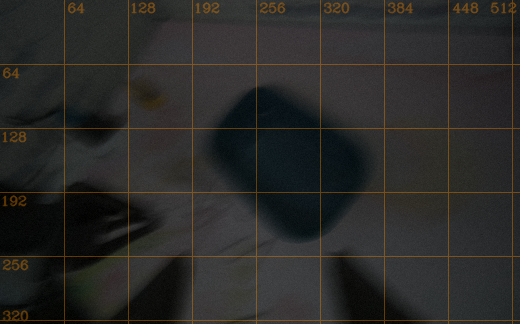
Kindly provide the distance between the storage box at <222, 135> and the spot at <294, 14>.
364 mm
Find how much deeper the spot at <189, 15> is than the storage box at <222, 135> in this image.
246 mm
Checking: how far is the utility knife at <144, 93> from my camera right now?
495 mm
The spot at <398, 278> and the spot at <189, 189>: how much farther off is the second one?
135 mm
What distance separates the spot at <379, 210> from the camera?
283 mm
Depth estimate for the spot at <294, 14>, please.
470 mm
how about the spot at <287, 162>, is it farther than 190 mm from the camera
Yes
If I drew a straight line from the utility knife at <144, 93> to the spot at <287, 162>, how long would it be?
430 mm
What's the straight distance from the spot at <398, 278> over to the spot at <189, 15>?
810 mm
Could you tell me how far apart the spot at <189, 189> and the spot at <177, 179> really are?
40 mm
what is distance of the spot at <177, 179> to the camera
402 mm
